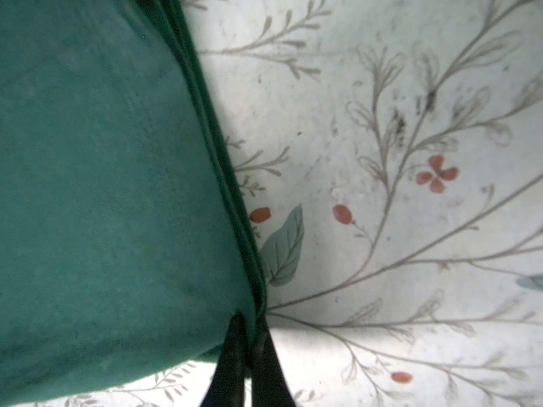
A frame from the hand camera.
<question>What's the spatial distance between the surface at x=484, y=201 and the surface at x=485, y=71? In cm, please.</question>
<answer>3.9 centimetres</answer>
<question>camera to the surface at x=510, y=282 distance pls
In cm, please.</question>
<answer>9.2 centimetres</answer>
<question>Compare the depth of the surface at x=485, y=71 and the surface at x=336, y=386; which is closer to the camera?</question>
<answer>The surface at x=485, y=71</answer>
<question>What depth would a depth sensor at the camera report for the surface at x=484, y=201? In cm, please.</question>
<answer>8.6 centimetres</answer>
<question>Report the point-to-point distance between the surface at x=510, y=282 and the surface at x=364, y=304. In cm, please.</question>
<answer>5.0 centimetres</answer>
<question>From this vantage point, how far off is the surface at x=364, y=304? In cm, please.</question>
<answer>9.6 centimetres</answer>
<question>Depth estimate for the surface at x=106, y=199, please. In cm, please.</question>
<answer>8.2 centimetres</answer>
